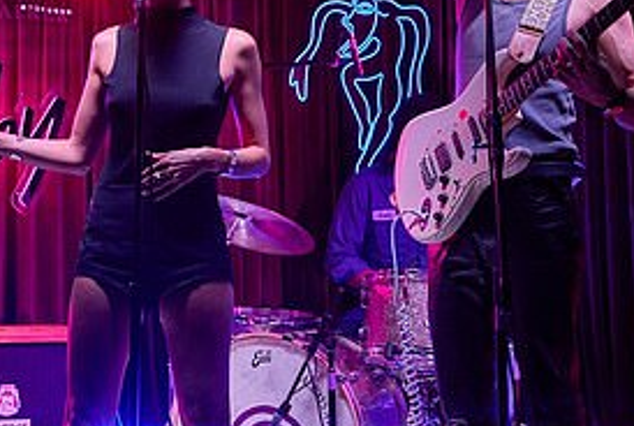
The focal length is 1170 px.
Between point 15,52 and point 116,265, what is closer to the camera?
point 116,265

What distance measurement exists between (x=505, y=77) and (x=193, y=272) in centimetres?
107

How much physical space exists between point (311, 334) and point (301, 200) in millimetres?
2613

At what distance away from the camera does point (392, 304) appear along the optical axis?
4.89 meters

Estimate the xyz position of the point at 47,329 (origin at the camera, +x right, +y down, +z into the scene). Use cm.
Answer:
(-129, 56, 549)

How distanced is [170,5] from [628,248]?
4025mm

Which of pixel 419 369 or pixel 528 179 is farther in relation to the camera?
pixel 419 369

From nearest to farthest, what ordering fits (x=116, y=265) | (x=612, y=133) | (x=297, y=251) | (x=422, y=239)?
(x=116, y=265)
(x=422, y=239)
(x=297, y=251)
(x=612, y=133)

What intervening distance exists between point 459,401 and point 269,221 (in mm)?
1234

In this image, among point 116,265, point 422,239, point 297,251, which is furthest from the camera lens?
point 297,251

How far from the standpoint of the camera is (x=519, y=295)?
3.41 m

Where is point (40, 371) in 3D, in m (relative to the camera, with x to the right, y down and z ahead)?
(-1.30, 0.75, 5.42)

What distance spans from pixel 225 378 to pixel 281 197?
417 centimetres

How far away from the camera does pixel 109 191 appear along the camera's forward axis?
308cm

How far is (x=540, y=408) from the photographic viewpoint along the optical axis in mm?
3386

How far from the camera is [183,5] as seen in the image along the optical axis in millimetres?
3269

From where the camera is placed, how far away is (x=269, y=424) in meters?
4.79

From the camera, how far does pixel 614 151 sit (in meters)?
6.71

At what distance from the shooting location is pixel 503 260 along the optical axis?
2.89 m

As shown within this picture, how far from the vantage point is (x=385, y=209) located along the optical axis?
631 centimetres

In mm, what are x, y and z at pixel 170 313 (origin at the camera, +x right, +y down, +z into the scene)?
(-390, 268, 3091)

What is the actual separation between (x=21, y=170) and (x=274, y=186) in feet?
5.08
